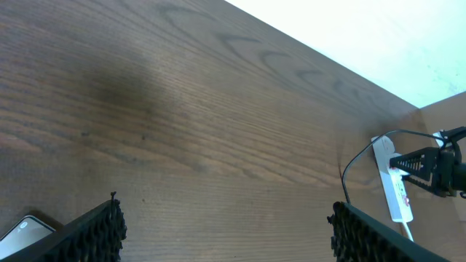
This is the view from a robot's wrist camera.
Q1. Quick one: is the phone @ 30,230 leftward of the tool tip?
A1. Yes

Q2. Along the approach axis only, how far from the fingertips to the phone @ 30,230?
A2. Around 2.8 inches to go.

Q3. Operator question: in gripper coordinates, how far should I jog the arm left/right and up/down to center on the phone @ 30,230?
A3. It's 6.9 inches left and 3.6 inches down.

